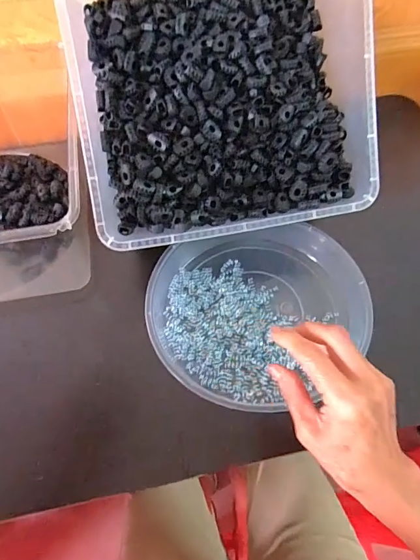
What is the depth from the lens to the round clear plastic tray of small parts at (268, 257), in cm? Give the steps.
Edge pixels: (145, 317), (373, 317)
True size parallel to the image plane ≈ 25.3 cm
Apparent size = 373 − 145 = 228 px
Focal length ≈ 390 px
Distance from the camera = focal length × true size / apparent size = 390 × 25.3 / 228 = 43.3 cm
